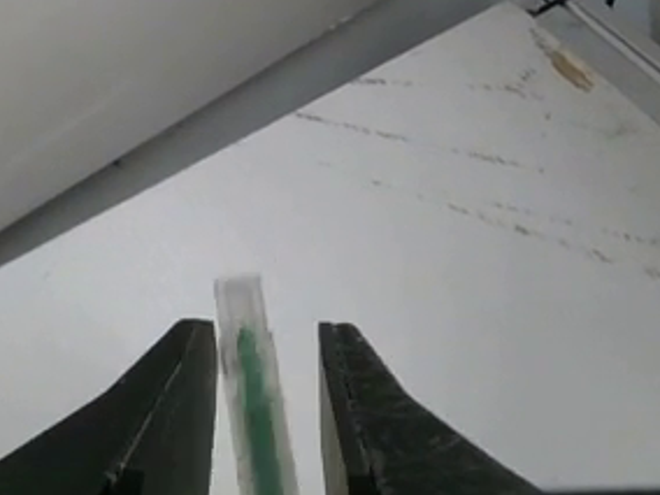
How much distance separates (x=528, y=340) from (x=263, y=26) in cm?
24.2

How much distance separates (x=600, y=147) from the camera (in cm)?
40.7

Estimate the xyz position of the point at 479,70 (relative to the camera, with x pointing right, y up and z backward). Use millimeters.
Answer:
(72, 85, -441)

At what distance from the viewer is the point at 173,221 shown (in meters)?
0.411

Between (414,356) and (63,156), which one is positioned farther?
(63,156)

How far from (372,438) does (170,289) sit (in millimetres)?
306

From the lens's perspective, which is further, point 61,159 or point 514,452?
point 61,159

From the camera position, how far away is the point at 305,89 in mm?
555

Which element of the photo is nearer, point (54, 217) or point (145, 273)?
point (145, 273)

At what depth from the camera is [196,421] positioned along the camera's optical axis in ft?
0.447

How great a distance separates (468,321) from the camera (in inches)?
14.38

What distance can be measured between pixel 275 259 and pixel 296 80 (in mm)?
185

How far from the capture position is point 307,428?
0.347m

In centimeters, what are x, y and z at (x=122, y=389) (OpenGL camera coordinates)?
(-2.5, -1.7, -10.9)

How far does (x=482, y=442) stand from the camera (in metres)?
0.336

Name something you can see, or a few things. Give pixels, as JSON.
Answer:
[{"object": "clear pen", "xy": [259, 458]}]

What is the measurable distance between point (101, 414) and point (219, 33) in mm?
410

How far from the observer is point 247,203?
412mm
